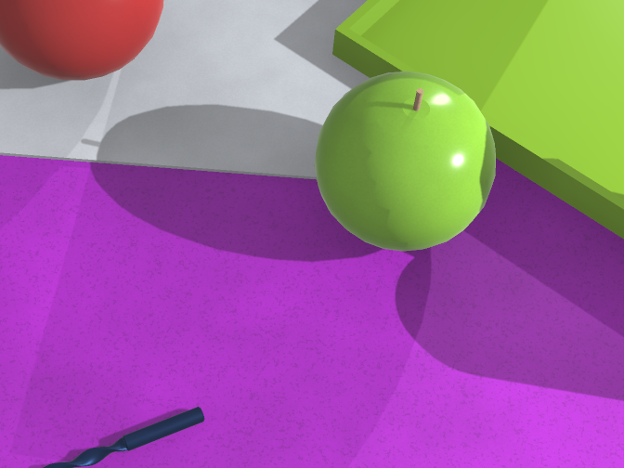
Q: Camera-wise, pixel (431, 123) or pixel (292, 97), which is closer? Tell me briefly.
A: Going with pixel (431, 123).
Q: Looking at this photo, what's the depth of pixel (444, 18)? Tell me briefly.
A: Approximately 54.8 centimeters.
Q: Tell me the distance between the camera and pixel (348, 136). Tell me briefly.
A: It's about 43.5 centimeters away.
Q: Estimate the distance that separates pixel (115, 346) and pixel (348, 136). Tell me briefly.
A: It comes to 12.3 centimeters.
Q: Give me the depth of pixel (19, 396). Tell me briefly.
A: Somewhere near 43.2 centimeters.
